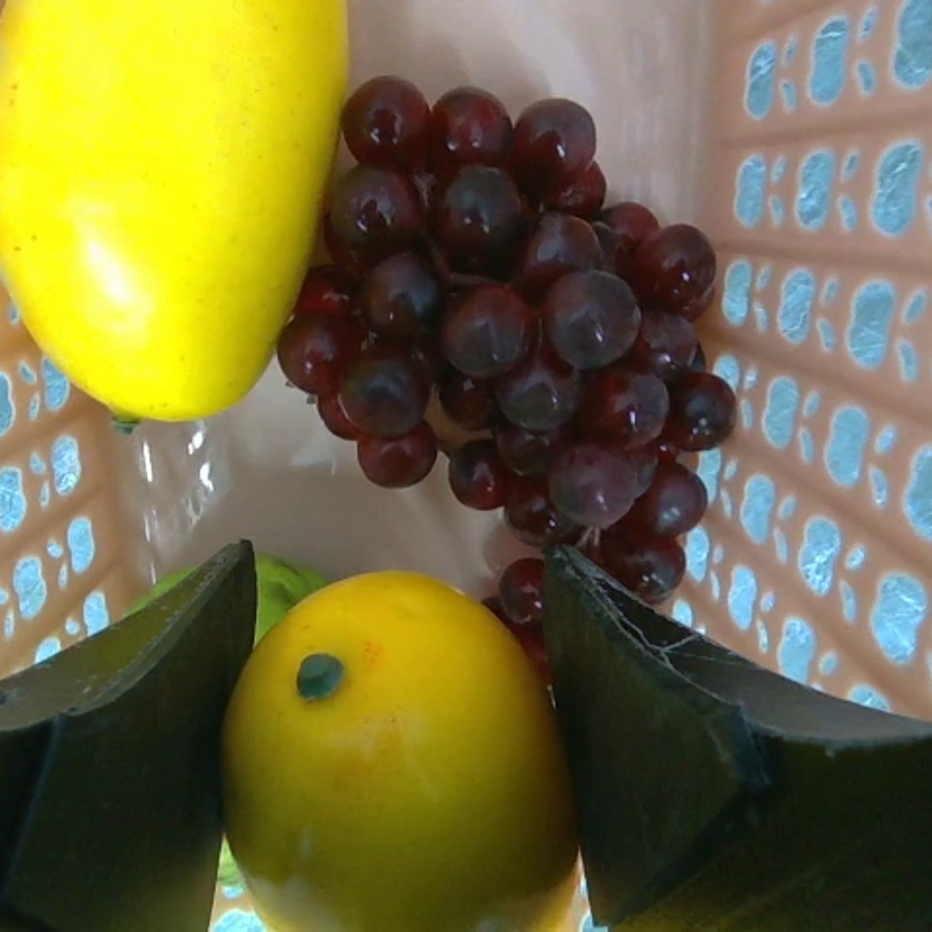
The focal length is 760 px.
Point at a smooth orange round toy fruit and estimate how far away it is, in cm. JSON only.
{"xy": [391, 760], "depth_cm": 9.6}
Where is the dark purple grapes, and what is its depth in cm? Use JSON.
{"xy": [527, 311], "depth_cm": 14.7}
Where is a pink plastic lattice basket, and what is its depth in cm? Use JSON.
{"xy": [874, 292], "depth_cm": 12.9}
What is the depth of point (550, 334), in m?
0.146
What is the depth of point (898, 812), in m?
0.047
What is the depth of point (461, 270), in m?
0.156
